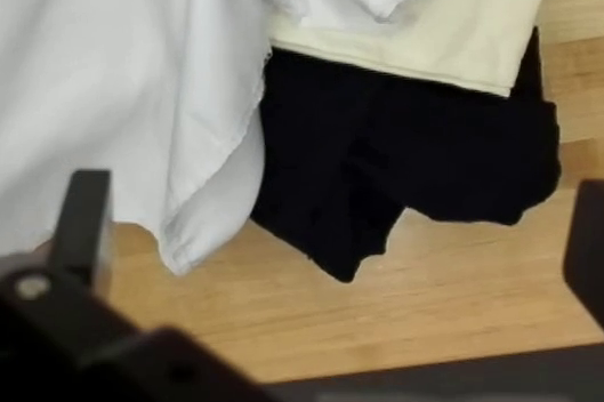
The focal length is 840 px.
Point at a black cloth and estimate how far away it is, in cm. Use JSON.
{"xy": [387, 142], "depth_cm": 37.5}
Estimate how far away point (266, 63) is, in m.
0.362
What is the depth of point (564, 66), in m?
0.403
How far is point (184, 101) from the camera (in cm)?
31.7
